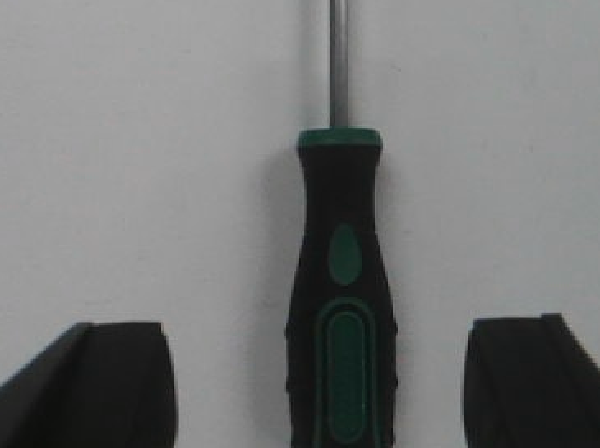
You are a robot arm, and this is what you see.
the spot at pixel (410, 381) observed depth = 259 mm
the spot at pixel (355, 379) z distance from camera = 227 mm
line length the spot at pixel (380, 202) to the spot at pixel (161, 268) = 71 mm
range to the spot at pixel (380, 202) = 256 mm
the spot at pixel (206, 53) → the spot at pixel (410, 381) length = 121 mm
spatial distance the spot at pixel (355, 379) to the spot at pixel (454, 164) = 76 mm
